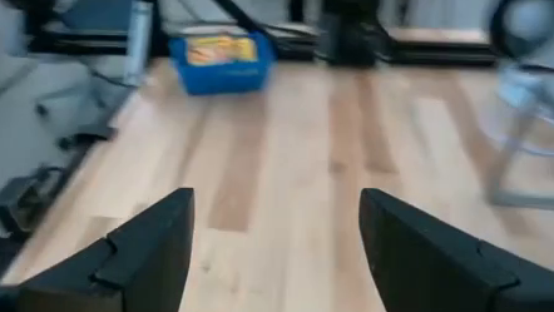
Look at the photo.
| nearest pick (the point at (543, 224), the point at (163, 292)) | point at (163, 292) |
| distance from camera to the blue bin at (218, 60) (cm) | 64.2 |
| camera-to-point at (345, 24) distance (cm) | 70.7 |
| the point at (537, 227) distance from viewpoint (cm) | 45.8 |
